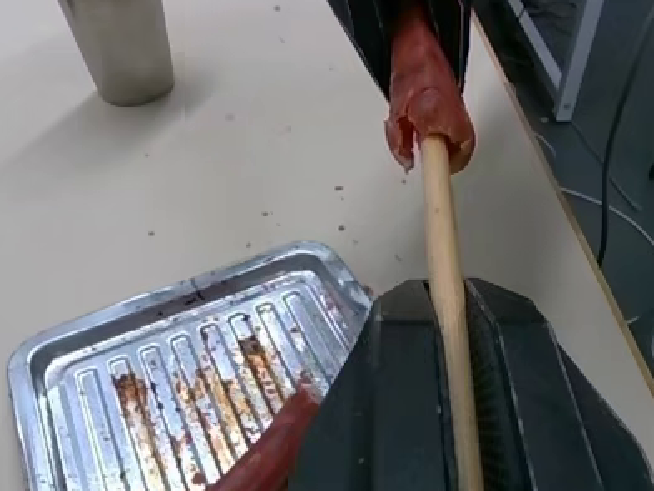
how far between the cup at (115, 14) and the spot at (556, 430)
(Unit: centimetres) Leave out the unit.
37.3
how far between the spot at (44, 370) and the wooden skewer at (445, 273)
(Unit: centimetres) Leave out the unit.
22.0
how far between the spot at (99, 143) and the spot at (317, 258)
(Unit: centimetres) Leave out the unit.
16.9
